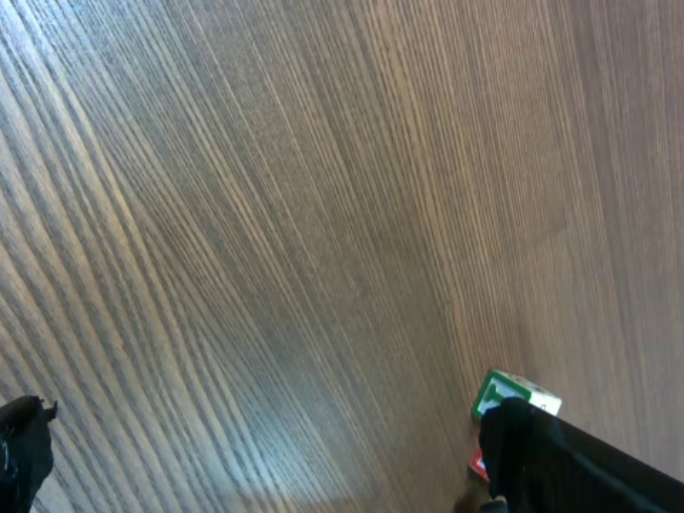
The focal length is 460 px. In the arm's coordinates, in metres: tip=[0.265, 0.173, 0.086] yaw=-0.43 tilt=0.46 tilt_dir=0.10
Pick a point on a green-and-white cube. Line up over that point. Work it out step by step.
Green-and-white cube: at (505, 385)
Spot straight below the gripper: (174, 288)
Gap right in the image ≈ 0.186 m
Gap up in the image ≈ -0.077 m
Image right, in the arm's axes = (cos(yaw), sin(yaw)) = (cos(-0.43), sin(-0.43)) = (0.909, -0.417)
Image up, in the arm's axes = (-sin(yaw), cos(yaw)) = (0.417, 0.909)
Move = gap right × image right + gap up × image up = 0.186 × (0.909, -0.417) + (-0.077) × (0.417, 0.909) = (0.137, -0.148) m
Goal = tip + move = (0.265, 0.173) + (0.137, -0.148) = (0.402, 0.025) m
Distance to move = √(0.137² + (-0.148)²) = 0.202 m
Lined up already (within 0.02 m)? 0.202 ≥ 0.02, so no
